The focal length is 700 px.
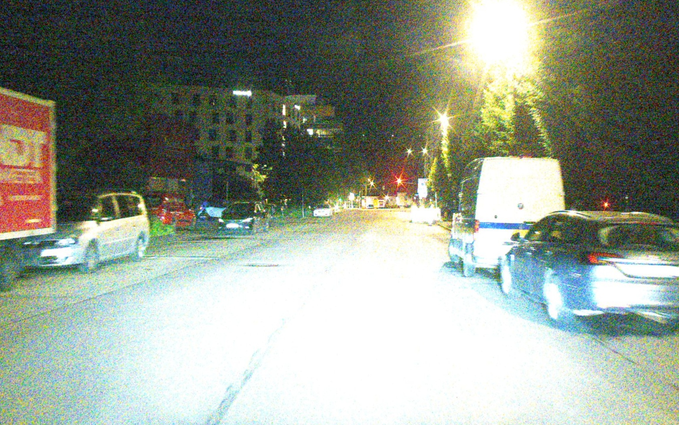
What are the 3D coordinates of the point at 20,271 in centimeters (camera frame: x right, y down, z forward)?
(-552, 98, 1212)

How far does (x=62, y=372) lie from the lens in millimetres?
6390

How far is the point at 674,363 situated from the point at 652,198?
1239cm

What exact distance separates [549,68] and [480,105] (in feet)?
48.1

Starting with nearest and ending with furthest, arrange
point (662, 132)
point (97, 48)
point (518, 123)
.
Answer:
1. point (662, 132)
2. point (97, 48)
3. point (518, 123)

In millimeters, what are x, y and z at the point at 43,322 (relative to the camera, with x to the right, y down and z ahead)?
(-3720, 1320, 8802)

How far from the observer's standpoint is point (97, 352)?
284 inches

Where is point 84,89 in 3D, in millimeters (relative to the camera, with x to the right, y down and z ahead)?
(-7207, -3310, 19638)

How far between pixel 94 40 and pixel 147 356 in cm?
1400

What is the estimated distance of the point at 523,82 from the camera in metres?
27.4

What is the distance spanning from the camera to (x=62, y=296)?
1137 cm

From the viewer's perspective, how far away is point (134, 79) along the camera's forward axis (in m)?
20.5

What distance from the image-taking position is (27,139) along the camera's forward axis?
39.9ft

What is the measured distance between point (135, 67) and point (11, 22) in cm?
522

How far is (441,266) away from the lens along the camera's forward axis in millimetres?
17965

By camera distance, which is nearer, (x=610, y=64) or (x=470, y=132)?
(x=610, y=64)

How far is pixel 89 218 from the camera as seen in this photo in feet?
50.2

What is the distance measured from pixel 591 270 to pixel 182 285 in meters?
7.48

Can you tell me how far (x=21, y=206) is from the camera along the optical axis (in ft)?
39.2

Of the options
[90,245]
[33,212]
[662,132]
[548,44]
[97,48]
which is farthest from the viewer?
[548,44]

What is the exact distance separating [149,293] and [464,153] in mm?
32074

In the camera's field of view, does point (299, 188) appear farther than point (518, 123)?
Yes

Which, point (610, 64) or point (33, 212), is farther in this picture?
point (610, 64)
